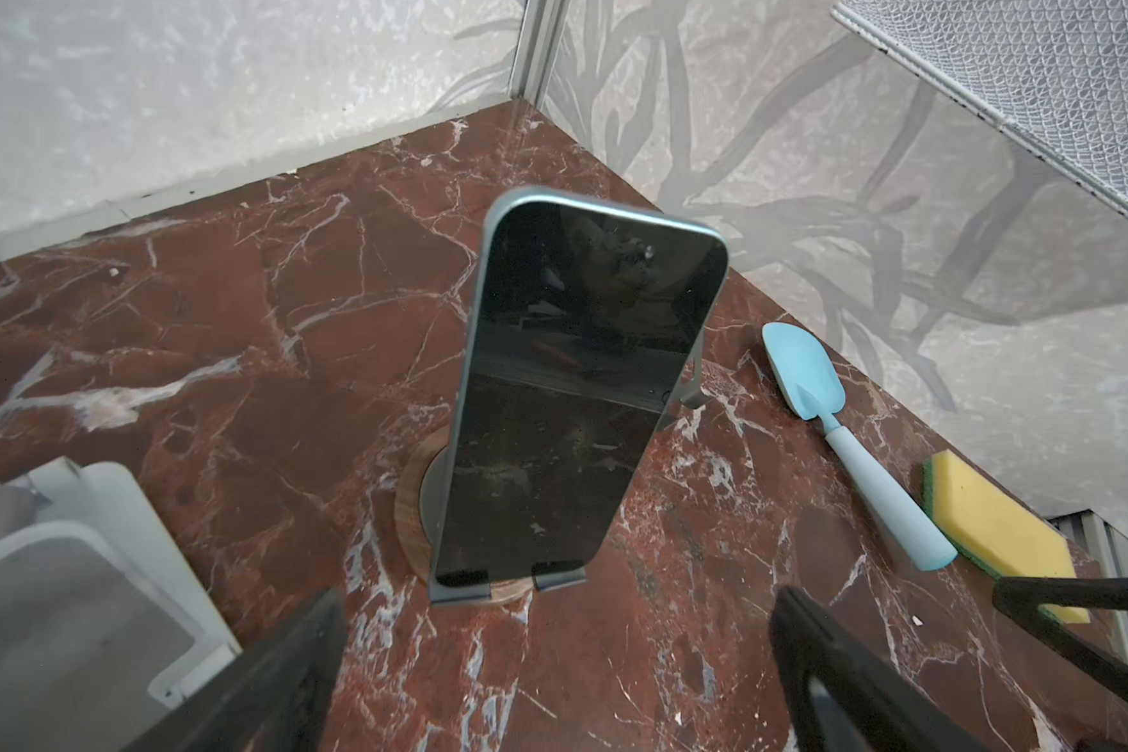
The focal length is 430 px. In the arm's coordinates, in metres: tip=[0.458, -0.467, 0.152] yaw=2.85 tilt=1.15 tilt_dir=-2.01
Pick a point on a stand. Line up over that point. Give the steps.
Stand: pixel (413, 515)
Spot straight below the gripper: (467, 672)
Error right in the image ~ -0.035 m
Error up in the image ~ 0.061 m
Image right, in the arm's axes = (cos(yaw), sin(yaw)) = (cos(2.85), sin(2.85)) = (-0.958, 0.287)
Image up, in the arm's axes = (-sin(yaw), cos(yaw)) = (-0.287, -0.958)
Move = error right * image right + error up * image up = -0.035 * (-0.958, 0.287) + 0.061 * (-0.287, -0.958) = (0.016, -0.068) m
New position = tip + move = (0.458, -0.467) + (0.016, -0.068) = (0.474, -0.535) m
Length of the move = sqrt(0.016**2 + (-0.068)**2) = 0.070 m
Lined up already (within 0.02 m)? 0.070 >= 0.02, so no
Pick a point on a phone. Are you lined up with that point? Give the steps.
Phone: pixel (579, 395)
Spot straight below the gripper: (467, 672)
Error right in the image ~ 0.009 m
Error up in the image ~ 0.057 m
Image right, in the arm's axes = (cos(yaw), sin(yaw)) = (cos(2.85), sin(2.85)) = (-0.958, 0.287)
Image up, in the arm's axes = (-sin(yaw), cos(yaw)) = (-0.287, -0.958)
Move = error right * image right + error up * image up = 0.009 * (-0.958, 0.287) + 0.057 * (-0.287, -0.958) = (-0.025, -0.052) m
New position = tip + move = (0.458, -0.467) + (-0.025, -0.052) = (0.433, -0.519) m
Length of the move = sqrt((-0.025)**2 + (-0.052)**2) = 0.058 m
Lined up (within 0.02 m)? 0.058 >= 0.02, so no
